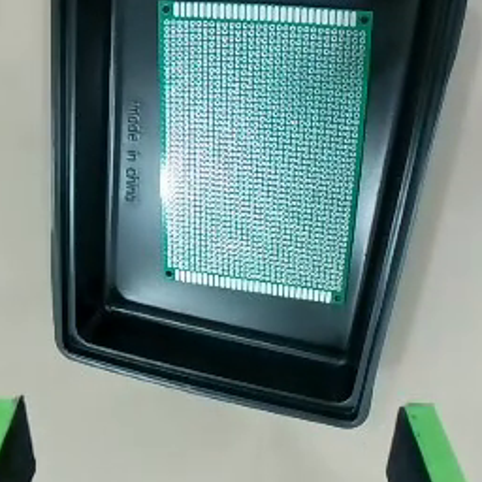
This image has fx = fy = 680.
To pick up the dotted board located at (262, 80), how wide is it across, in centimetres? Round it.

For the dotted board located at (262, 80), the width is 8 cm.

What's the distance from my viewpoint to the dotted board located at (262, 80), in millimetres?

The depth of the dotted board located at (262, 80) is 247 mm.

